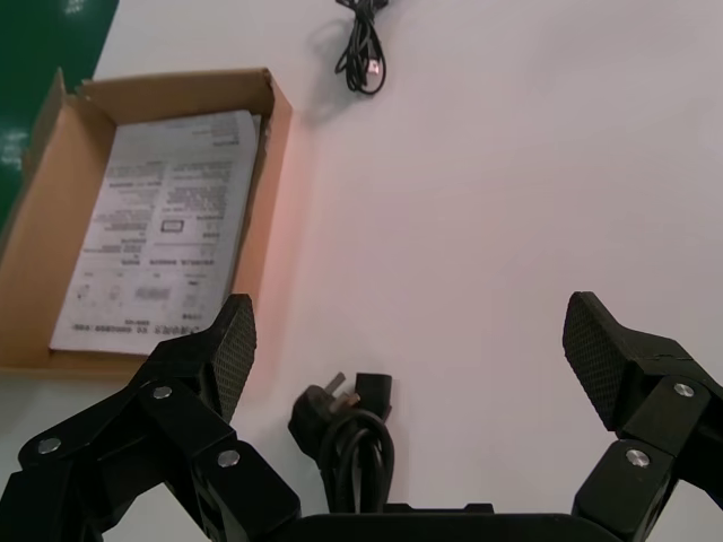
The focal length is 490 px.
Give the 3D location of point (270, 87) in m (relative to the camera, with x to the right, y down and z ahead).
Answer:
(-0.073, -0.147, 0.399)

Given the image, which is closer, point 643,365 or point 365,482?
point 643,365

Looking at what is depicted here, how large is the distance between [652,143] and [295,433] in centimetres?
30.9

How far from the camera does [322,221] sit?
14.85 inches

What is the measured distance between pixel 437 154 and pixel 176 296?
0.744 feet

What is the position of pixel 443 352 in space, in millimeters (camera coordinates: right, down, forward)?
(54, 54, 323)

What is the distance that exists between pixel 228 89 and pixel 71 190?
0.158 m

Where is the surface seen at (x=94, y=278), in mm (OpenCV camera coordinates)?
(-217, 6, 407)

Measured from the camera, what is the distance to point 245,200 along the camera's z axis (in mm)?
398

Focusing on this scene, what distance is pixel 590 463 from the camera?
0.281 meters

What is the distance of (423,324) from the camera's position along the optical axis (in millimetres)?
332

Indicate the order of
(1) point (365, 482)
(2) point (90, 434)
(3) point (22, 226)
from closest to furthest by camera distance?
(2) point (90, 434) → (1) point (365, 482) → (3) point (22, 226)

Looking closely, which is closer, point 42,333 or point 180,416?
point 180,416

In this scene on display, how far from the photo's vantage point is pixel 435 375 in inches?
12.57

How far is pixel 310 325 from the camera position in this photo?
352 mm

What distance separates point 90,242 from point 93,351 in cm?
9.7

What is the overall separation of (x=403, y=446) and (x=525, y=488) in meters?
0.077

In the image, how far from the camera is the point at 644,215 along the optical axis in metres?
0.321

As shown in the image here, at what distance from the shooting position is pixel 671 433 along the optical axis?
8.7 cm

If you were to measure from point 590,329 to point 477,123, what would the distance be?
27.3cm

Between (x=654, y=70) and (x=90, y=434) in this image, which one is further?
(x=654, y=70)

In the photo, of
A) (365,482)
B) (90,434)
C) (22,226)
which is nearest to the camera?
(90,434)

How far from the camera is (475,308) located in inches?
12.89
